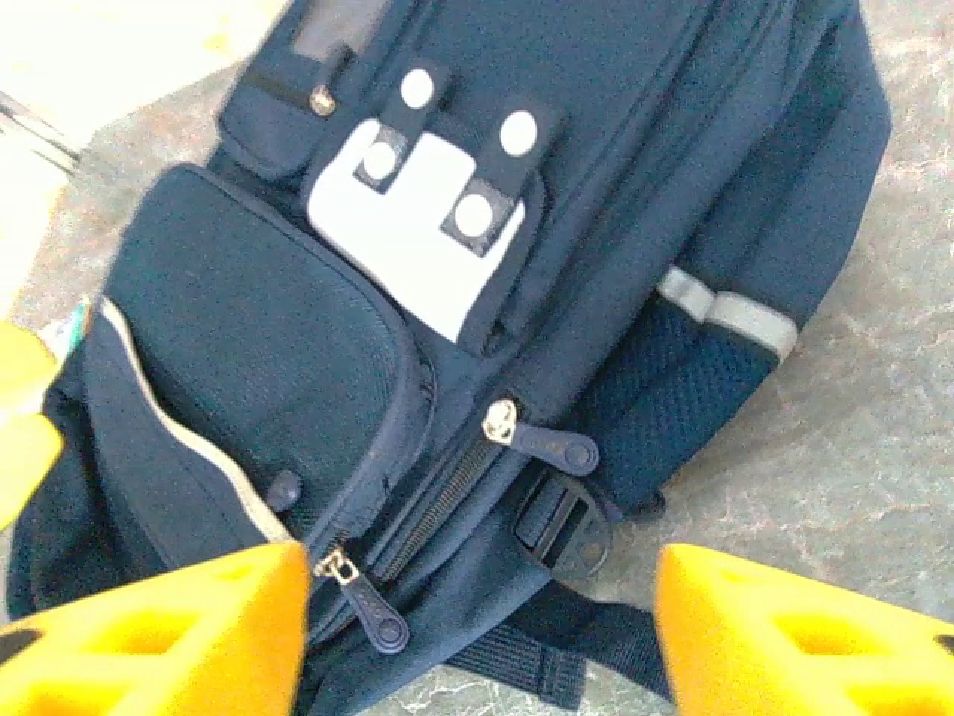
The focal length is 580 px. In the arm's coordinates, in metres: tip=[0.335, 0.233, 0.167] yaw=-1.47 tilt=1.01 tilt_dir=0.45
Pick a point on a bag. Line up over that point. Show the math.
Bag: pixel (488, 254)
Spot straight below the gripper: (679, 613)
Offset right in the image ≈ -0.034 m
Offset up in the image ≈ 0.116 m
Image right, in the arm's axes = (cos(yaw), sin(yaw)) = (cos(-1.47), sin(-1.47)) = (0.101, -0.995)
Image up, in the arm's axes = (-sin(yaw), cos(yaw)) = (0.995, 0.101)
Move = offset right × image right + offset up × image up = -0.034 × (0.101, -0.995) + 0.116 × (0.995, 0.101) = (0.112, 0.046) m
Goal = tip + move = (0.335, 0.233) + (0.112, 0.046) = (0.447, 0.279) m
Length of the move = √(0.112² + 0.046²) = 0.121 m
Lined up already (within 0.02 m)? 0.121 ≥ 0.02, so no
